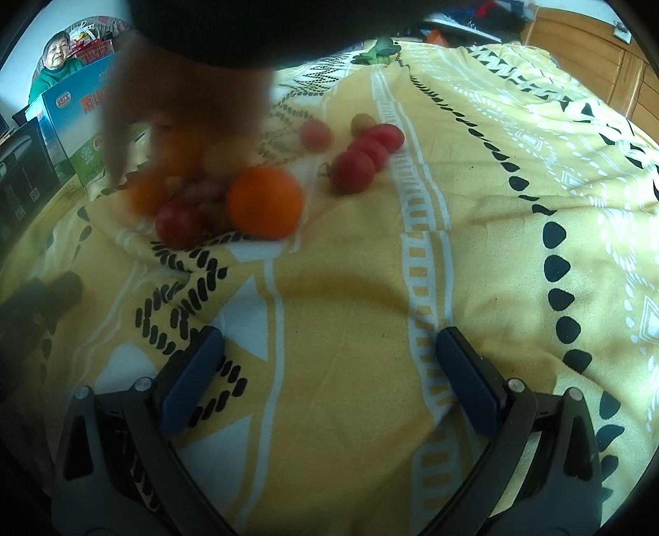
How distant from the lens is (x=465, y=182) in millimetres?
142

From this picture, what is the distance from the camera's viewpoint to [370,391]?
3.11 inches

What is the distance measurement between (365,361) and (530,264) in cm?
10.4

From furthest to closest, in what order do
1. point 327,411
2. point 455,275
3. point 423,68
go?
point 423,68 → point 455,275 → point 327,411

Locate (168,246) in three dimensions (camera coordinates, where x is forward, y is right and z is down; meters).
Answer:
(0.119, -0.085, -0.008)

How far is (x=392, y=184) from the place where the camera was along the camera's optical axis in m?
0.150

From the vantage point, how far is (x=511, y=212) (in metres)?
0.121

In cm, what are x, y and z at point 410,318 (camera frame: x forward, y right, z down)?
(9.8, 3.5, 2.3)

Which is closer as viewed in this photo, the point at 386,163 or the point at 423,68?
the point at 386,163

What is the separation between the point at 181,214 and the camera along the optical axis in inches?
4.58

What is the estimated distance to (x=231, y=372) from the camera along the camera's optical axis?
0.085 meters

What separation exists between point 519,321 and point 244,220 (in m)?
0.139

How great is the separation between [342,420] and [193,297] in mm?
80

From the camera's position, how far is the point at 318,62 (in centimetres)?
47.7

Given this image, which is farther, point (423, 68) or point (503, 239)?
point (423, 68)

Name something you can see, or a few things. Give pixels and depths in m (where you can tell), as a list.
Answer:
- wooden cabinet (592, 53)
- red tomato (177, 224): 0.115 m

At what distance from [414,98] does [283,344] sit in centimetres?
33.4

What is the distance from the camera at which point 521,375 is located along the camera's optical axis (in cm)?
7.4
